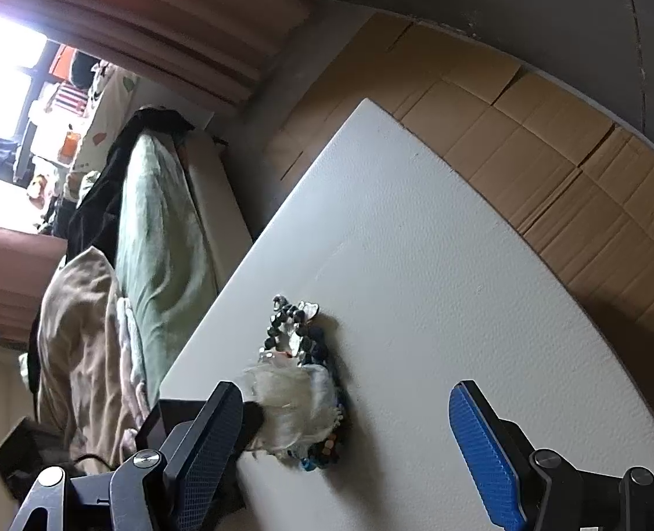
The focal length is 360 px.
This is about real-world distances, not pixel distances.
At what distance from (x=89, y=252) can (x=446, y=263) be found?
0.812 metres

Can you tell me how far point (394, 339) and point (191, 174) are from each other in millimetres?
1013

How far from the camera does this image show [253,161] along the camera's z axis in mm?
1301

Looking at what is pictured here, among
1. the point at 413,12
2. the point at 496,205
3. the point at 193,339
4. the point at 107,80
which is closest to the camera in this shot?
the point at 193,339

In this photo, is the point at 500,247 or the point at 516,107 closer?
the point at 500,247

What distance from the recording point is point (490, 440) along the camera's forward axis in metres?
0.077

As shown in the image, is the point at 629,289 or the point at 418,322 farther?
the point at 629,289

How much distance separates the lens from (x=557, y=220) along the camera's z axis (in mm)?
519

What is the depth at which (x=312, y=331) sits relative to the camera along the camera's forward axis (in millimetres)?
240

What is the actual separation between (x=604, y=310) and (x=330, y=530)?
503mm

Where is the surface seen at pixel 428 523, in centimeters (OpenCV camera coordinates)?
(5.4, 13.8, 15.1)

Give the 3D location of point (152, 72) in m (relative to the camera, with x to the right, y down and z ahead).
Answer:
(-0.692, -0.774, 1.150)

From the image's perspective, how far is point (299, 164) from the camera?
1088 millimetres

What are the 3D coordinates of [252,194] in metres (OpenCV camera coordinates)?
(-0.267, -0.255, 1.251)

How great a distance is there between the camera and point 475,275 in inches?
6.70

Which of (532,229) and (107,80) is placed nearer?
(532,229)

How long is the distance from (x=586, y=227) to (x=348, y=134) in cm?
46.2

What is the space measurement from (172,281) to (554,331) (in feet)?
2.121

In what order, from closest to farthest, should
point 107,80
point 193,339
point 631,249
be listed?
point 193,339 → point 631,249 → point 107,80

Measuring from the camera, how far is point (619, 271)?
0.424 m

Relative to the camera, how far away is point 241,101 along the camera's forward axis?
1414 mm

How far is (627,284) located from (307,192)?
50.1cm

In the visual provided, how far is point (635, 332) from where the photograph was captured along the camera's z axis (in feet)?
1.262
